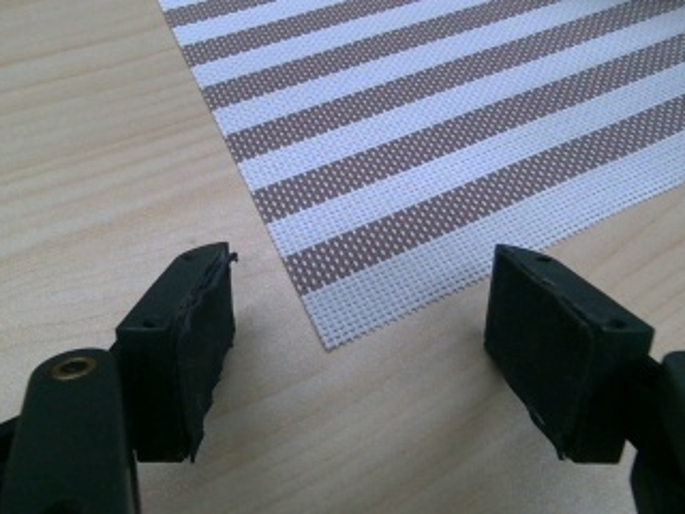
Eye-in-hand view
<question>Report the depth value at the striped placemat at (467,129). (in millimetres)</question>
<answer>142 millimetres</answer>
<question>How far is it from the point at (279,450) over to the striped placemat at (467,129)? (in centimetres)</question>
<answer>10.4 centimetres</answer>
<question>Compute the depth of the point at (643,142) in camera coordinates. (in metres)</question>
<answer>0.142 metres</answer>
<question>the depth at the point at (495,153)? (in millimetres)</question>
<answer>138 millimetres</answer>
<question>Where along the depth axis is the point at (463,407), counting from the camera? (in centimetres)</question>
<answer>10.2 centimetres</answer>
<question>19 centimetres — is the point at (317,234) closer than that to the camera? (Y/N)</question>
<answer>Y</answer>
